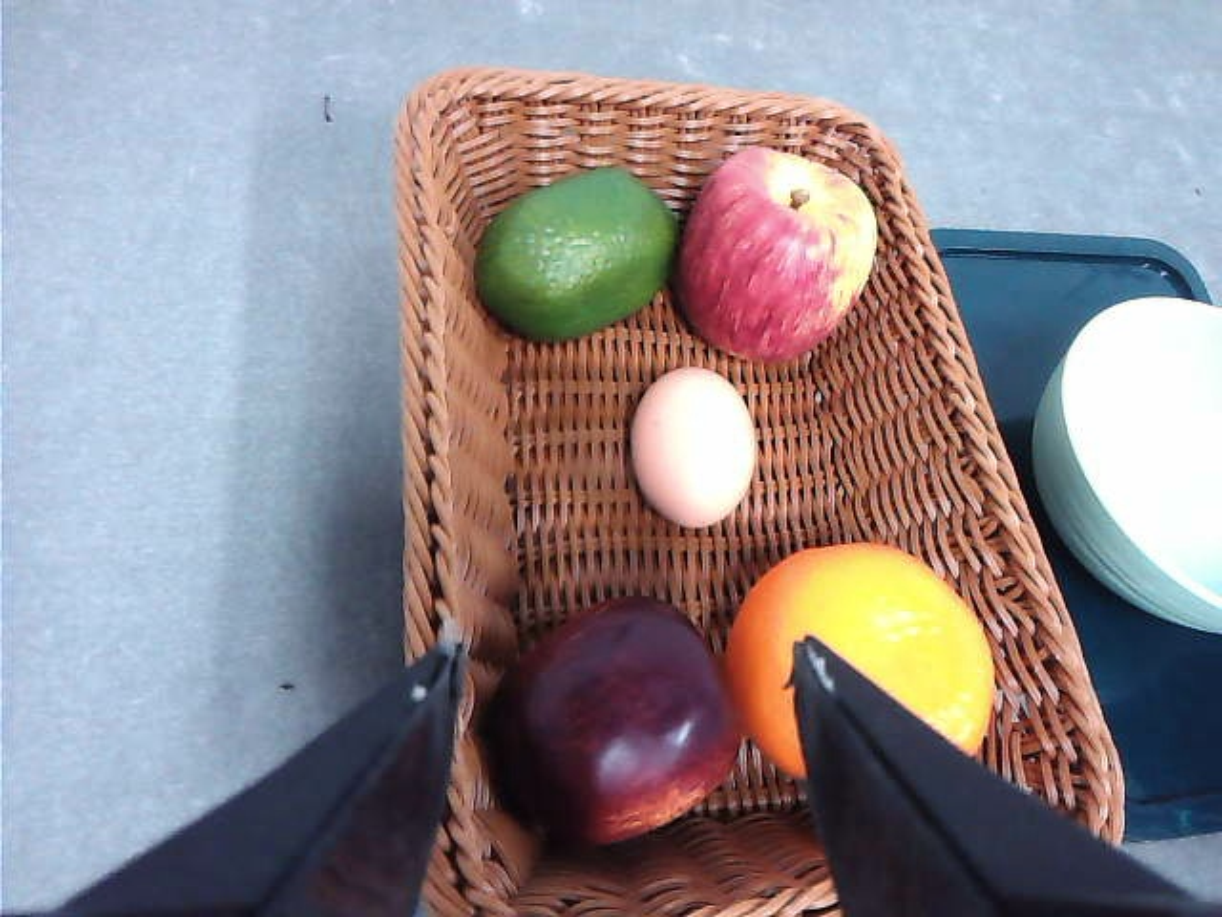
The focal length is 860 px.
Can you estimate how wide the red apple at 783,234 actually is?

6.8 centimetres

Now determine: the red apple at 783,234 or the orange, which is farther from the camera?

the red apple

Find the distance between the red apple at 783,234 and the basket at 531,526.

13.3 centimetres

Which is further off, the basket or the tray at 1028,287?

the tray

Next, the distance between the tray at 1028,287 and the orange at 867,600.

24.7 centimetres

